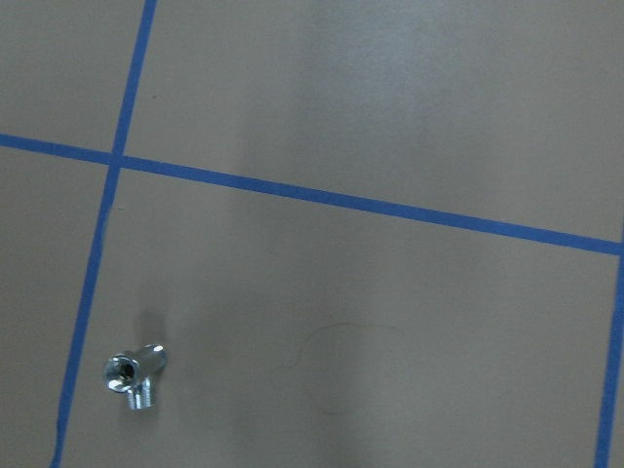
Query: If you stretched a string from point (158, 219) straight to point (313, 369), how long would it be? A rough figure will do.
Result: around 0.17 meters
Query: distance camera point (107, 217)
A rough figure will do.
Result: around 0.36 meters
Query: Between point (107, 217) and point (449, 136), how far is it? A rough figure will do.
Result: around 0.27 meters
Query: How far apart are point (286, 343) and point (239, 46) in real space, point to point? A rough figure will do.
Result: around 0.24 meters
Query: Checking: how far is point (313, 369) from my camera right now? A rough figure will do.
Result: around 0.34 meters
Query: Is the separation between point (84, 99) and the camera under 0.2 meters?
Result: no
